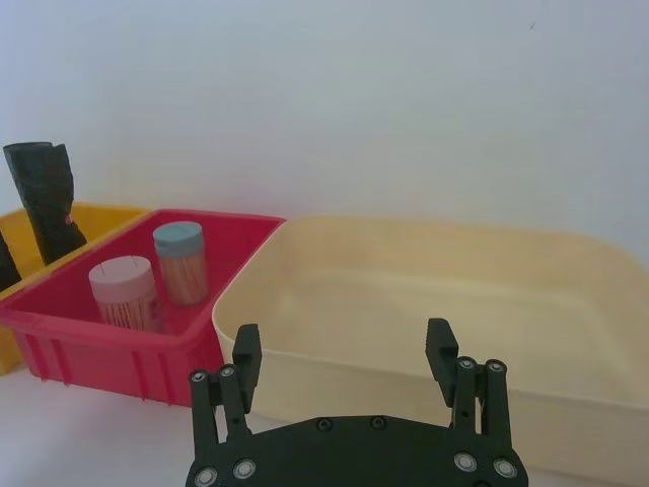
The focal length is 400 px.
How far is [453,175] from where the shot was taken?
0.459 m

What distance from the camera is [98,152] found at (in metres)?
0.597

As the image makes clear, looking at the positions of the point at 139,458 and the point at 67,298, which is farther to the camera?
the point at 67,298

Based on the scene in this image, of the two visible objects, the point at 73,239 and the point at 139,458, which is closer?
the point at 139,458

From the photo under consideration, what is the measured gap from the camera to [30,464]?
0.275m

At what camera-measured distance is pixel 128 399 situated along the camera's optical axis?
1.065 ft

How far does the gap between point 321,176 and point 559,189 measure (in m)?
0.272

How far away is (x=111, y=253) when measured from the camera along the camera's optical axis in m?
0.413

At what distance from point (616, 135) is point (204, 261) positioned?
0.443m

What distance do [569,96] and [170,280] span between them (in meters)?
0.445

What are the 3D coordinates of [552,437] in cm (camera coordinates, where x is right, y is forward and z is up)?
(13.3, 23.2, -11.4)

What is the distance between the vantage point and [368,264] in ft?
1.552

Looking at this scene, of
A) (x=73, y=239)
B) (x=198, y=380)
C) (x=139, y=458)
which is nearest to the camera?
(x=198, y=380)

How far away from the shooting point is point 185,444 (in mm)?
288

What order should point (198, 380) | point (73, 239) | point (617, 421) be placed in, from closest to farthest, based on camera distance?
1. point (198, 380)
2. point (617, 421)
3. point (73, 239)

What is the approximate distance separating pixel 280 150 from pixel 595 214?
372mm

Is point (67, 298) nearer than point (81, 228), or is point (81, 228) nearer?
point (67, 298)

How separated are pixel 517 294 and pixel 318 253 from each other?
0.227 meters

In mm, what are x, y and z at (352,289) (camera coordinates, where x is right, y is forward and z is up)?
(29, 452, -52)

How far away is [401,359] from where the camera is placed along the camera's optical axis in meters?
0.356

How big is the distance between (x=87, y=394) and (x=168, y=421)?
8.2 cm

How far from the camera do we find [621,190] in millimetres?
415

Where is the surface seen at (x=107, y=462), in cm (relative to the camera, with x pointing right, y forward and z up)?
(-15.3, 27.7, -15.4)
